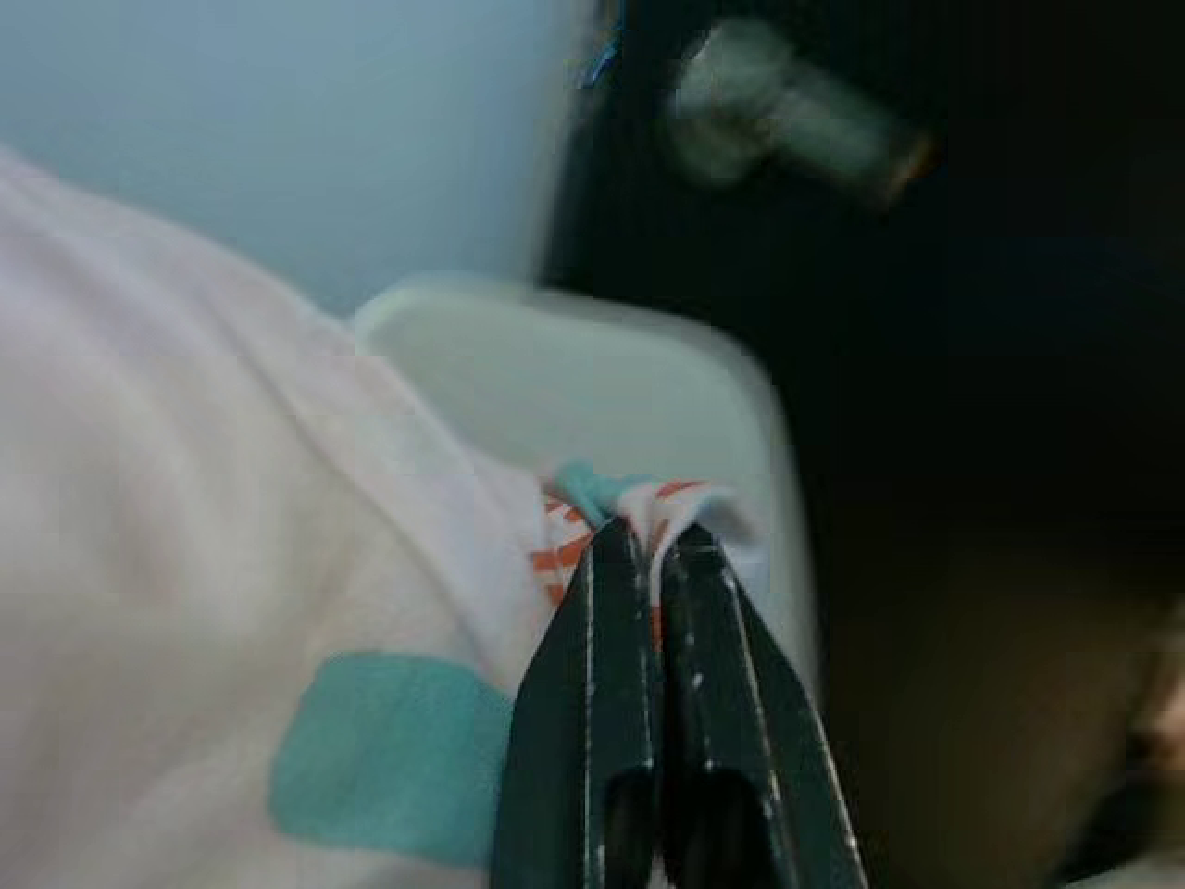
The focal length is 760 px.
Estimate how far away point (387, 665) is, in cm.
8.9
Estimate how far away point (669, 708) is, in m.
0.08
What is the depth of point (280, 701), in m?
0.08
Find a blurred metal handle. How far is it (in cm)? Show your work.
Location: (785, 102)
Opposite edges: (679, 66), (886, 208)
Size in the image = √((886 − 679)² + (208 − 66)²) = 251 px
Real size ≈ 14.6 cm
Distance from the camera = focal length × real size ÷ size in the image = 760 × 14.6 ÷ 251 = 44.2 cm
